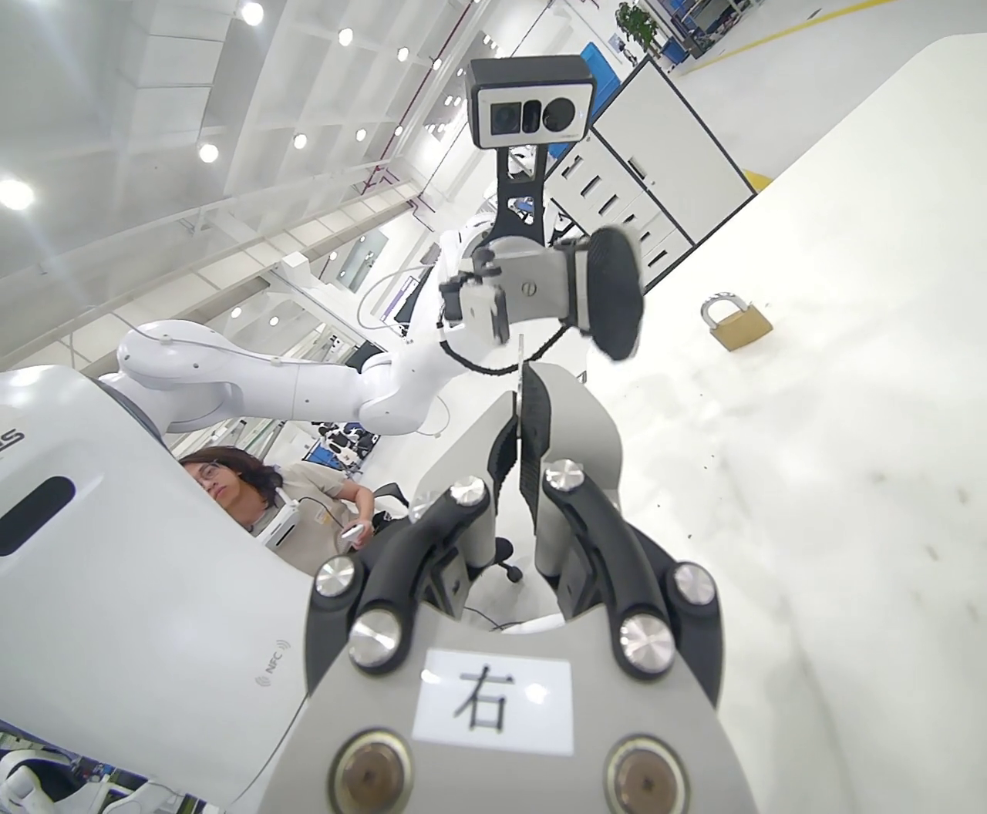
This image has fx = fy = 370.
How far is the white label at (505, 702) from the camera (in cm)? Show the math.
True size ≈ 2.1 cm
Edges: (419, 695), (572, 709)
Size in pixels = sqrt((572 - 419)^2 + (709 - 695)^2) = 154 px
Distance = focal length * true size / size in pixels = 370 * 2.1 / 154 = 5.0 cm
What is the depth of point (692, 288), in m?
0.48
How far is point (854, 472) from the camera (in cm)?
20.4
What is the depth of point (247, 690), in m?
0.29
